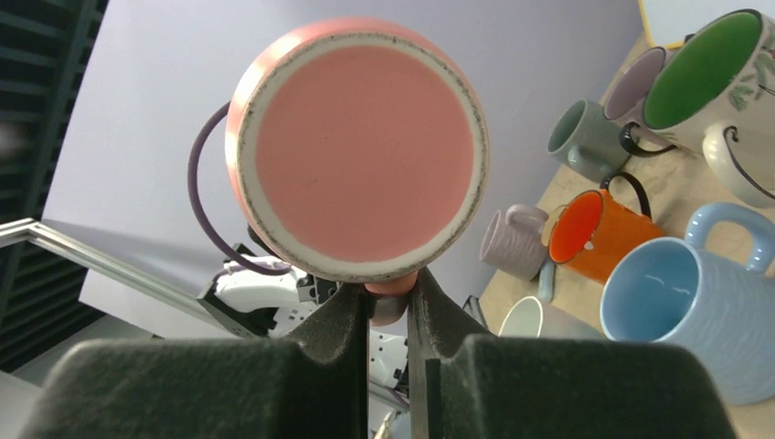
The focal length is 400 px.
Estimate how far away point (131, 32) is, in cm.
75.7
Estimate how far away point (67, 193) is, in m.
0.855
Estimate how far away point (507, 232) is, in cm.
60.8
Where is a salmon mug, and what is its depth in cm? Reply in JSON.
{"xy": [599, 230], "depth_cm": 38.7}
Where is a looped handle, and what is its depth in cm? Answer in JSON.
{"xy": [622, 174], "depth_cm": 42.8}
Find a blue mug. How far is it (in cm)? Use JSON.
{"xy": [654, 296], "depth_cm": 32.4}
